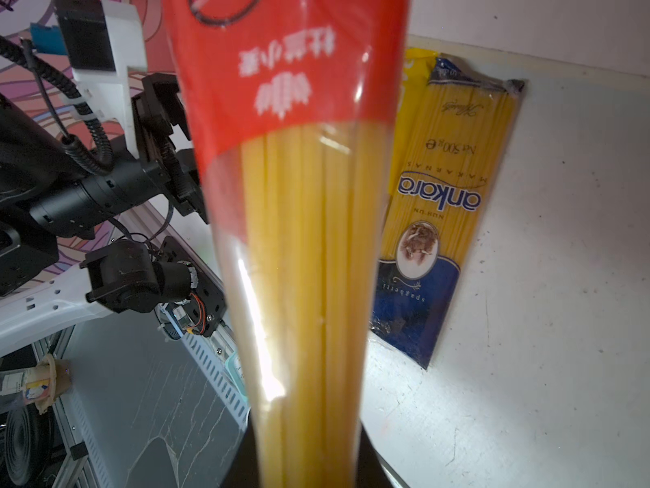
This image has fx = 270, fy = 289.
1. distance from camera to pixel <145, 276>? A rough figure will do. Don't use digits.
Thirty-five centimetres
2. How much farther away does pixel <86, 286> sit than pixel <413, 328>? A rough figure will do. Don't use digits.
Five centimetres
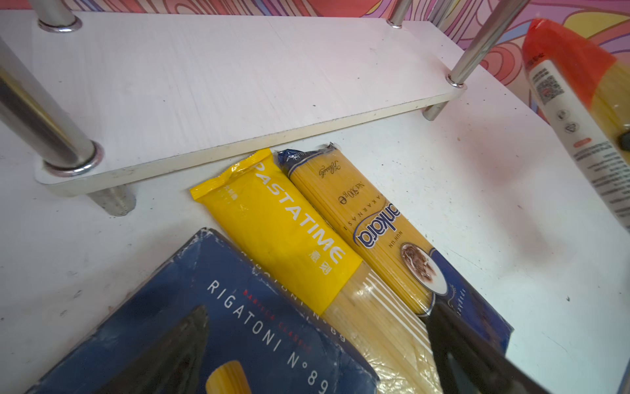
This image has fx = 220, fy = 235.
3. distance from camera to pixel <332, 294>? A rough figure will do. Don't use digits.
Eighteen centimetres
